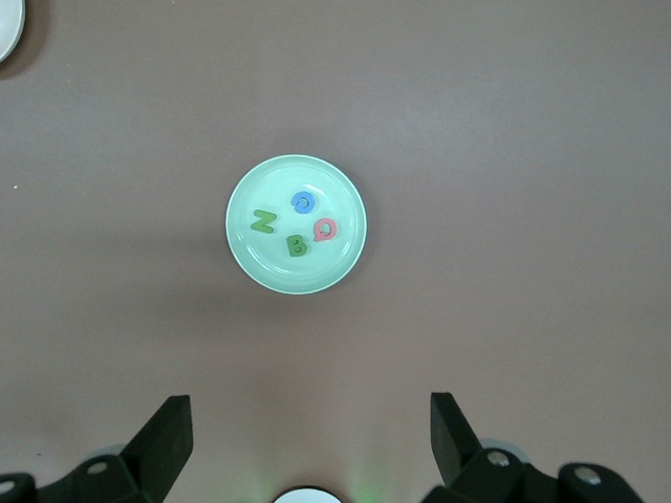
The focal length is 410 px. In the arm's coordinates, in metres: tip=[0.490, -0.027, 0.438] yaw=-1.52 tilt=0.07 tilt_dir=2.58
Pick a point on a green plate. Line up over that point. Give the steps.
Green plate: at (295, 214)
Going straight down, the gripper lands at: (339, 241)
Gap right in the picture ≈ -0.065 m
Gap up in the picture ≈ 0.040 m
Picture right, in the arm's axes = (cos(yaw), sin(yaw)) = (cos(-1.52), sin(-1.52)) = (0.051, -0.999)
Picture up, in the arm's axes = (-sin(yaw), cos(yaw)) = (0.999, 0.051)
Move = gap right × picture right + gap up × picture up = -0.065 × (0.051, -0.999) + 0.040 × (0.999, 0.051) = (0.037, 0.067) m
Goal = tip + move = (0.490, -0.027) + (0.037, 0.067) = (0.527, 0.040) m
Length of the move = √(0.037² + 0.067²) = 0.077 m
Lined up before the move (within 0.02 m)? 0.077 ≥ 0.02, so no
